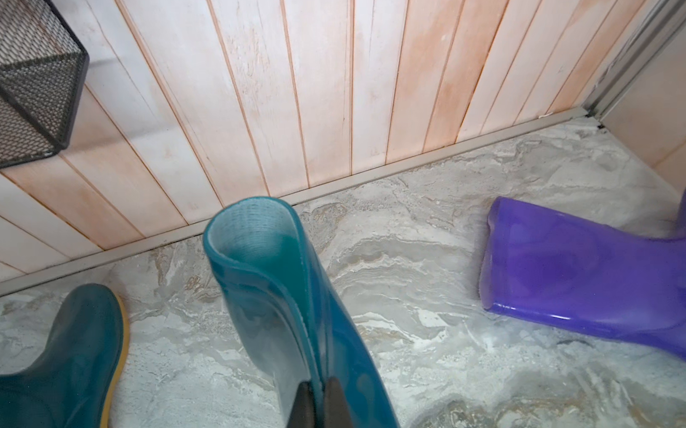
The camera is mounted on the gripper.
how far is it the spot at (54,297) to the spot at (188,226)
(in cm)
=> 19.9
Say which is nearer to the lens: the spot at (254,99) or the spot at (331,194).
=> spot at (254,99)
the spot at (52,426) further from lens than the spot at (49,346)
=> No
